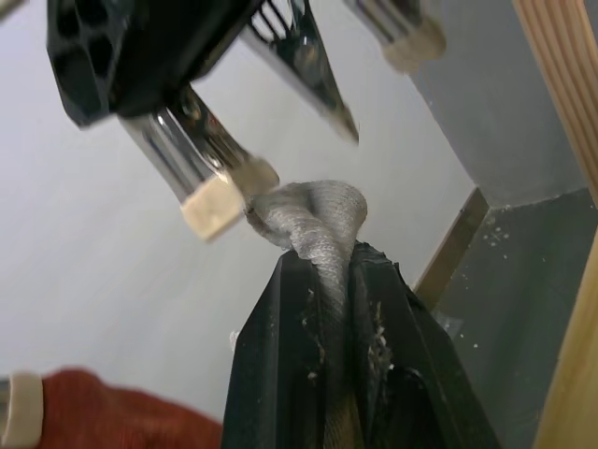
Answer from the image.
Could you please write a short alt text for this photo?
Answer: A dark gripper pinches a crumpled grey cloth beneath shiny metal parts with cream tips.
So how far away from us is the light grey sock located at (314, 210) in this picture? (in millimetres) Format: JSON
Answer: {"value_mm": 96}
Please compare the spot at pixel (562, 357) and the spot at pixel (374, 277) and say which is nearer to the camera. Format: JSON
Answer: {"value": "spot at pixel (374, 277)"}
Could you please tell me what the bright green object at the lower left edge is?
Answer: It's red with a cream-coloured part, not green; I can't tell what it is.
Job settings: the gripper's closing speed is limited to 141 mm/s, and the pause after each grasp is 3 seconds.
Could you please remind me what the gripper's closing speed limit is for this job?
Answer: It's 141 mm/s.
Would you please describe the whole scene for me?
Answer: A dark gripper holds a crumpled piece of light grey fabric between its jaws, in front of a pale, plain surface. Shiny metal parts with cream-coloured tips hang from a black piece above, and something red shows at the lower left. On the right there is a dark grey-green area with pale specks and a strip of wood-like material along the edge.
